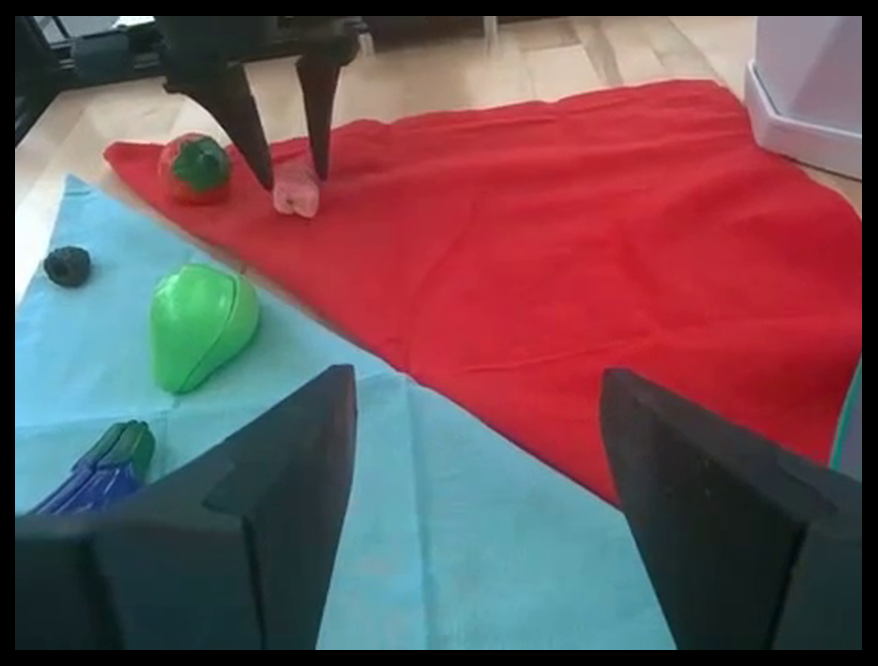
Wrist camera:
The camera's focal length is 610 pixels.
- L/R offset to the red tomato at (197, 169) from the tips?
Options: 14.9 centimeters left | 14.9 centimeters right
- 14.9 centimeters left
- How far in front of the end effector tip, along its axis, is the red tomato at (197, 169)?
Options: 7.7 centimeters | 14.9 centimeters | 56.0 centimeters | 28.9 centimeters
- 28.9 centimeters
